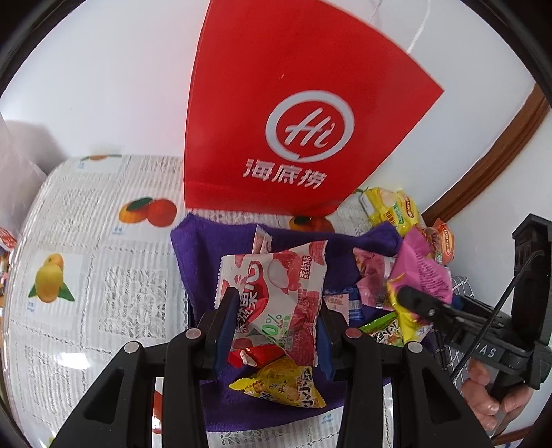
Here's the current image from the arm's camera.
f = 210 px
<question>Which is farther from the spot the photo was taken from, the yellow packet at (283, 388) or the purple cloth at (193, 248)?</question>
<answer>the purple cloth</answer>
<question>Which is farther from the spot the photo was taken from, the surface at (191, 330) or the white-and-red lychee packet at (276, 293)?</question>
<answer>the white-and-red lychee packet at (276, 293)</answer>
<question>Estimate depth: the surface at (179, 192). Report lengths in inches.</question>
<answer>10.9 in</answer>
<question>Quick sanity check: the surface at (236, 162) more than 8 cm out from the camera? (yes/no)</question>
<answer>yes</answer>
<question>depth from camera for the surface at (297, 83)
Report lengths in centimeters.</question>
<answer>13.1 cm</answer>
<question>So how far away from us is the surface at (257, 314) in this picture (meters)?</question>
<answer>0.112 m</answer>
